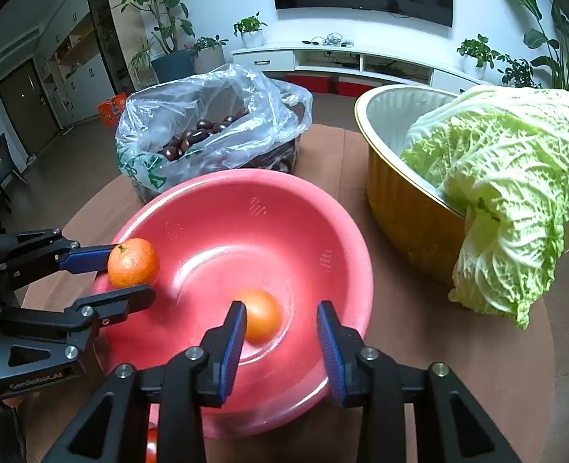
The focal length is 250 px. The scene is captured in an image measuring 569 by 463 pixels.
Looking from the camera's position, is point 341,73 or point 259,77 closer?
point 259,77

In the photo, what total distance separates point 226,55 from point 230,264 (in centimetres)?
229.2

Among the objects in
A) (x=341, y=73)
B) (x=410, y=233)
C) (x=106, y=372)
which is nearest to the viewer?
(x=106, y=372)

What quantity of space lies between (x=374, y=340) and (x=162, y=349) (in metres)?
0.160

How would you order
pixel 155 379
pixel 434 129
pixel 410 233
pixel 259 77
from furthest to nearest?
pixel 259 77 → pixel 410 233 → pixel 434 129 → pixel 155 379

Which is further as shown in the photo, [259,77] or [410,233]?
[259,77]

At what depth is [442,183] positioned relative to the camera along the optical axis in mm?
119

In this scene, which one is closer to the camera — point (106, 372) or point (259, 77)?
point (106, 372)

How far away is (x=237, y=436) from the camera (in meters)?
0.083

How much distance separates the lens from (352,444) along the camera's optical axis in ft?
0.361

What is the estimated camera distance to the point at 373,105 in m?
0.205

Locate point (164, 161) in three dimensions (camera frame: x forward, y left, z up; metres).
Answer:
(0.204, 0.112, 0.067)

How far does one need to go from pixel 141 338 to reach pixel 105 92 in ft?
12.074

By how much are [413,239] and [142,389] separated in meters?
0.196

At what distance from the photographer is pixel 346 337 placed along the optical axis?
0.089 metres

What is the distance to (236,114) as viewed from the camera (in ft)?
1.016

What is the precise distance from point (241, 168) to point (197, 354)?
17.2cm

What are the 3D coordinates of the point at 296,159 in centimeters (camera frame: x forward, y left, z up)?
(30.2, -1.5, 9.2)

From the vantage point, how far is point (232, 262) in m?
0.211

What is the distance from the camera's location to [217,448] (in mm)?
113

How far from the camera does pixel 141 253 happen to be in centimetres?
13.6

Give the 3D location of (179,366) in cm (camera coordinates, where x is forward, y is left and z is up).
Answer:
(6.7, 3.5, -4.5)

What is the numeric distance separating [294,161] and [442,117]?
0.190m
